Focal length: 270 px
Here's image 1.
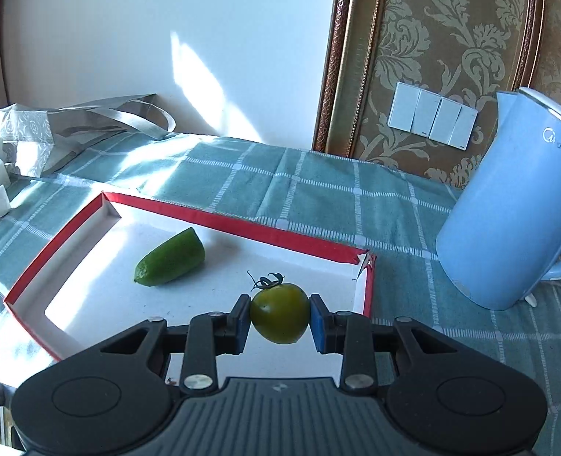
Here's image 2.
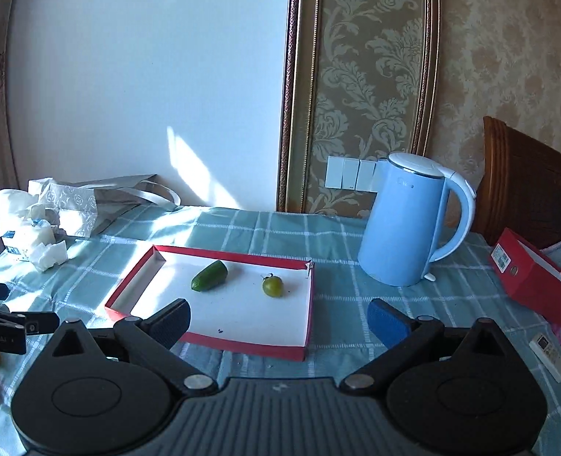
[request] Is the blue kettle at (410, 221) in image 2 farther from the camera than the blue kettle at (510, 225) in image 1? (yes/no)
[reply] Yes.
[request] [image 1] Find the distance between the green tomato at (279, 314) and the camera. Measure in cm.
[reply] 12.7 centimetres.
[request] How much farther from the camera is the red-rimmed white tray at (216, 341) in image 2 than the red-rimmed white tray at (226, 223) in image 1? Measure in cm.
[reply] 6.9 centimetres.
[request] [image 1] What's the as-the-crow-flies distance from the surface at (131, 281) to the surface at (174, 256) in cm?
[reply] 5.8 centimetres.
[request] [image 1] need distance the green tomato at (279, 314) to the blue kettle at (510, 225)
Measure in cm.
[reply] 24.5 centimetres.
